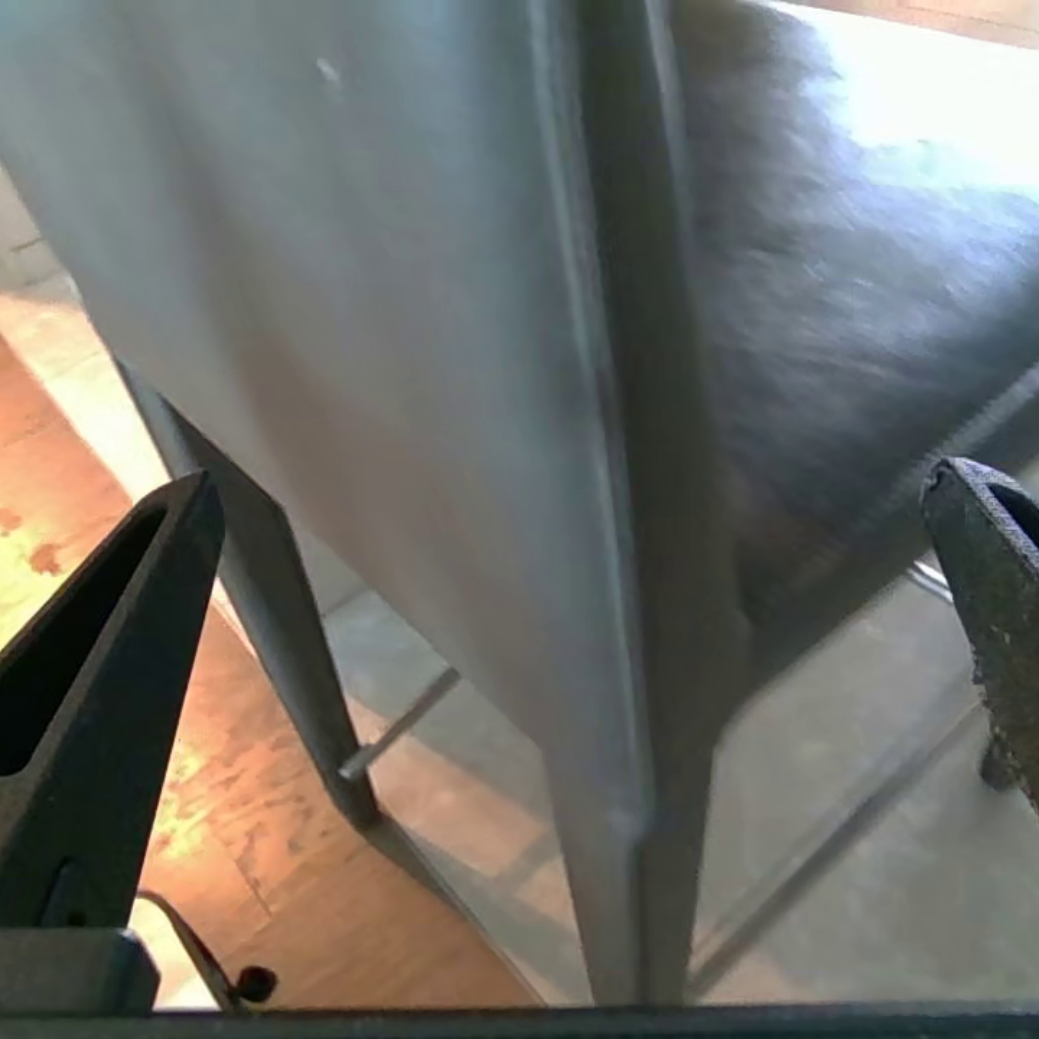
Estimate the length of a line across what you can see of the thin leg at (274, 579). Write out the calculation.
True span ≈ 5.3 cm
Endpoints: (233, 600), (303, 565)
Span in pixels = √((303 − 233)² + (600 − 565)²) = 78 px
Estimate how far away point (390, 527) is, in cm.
24.8
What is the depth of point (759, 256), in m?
0.355
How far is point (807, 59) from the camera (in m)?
0.472
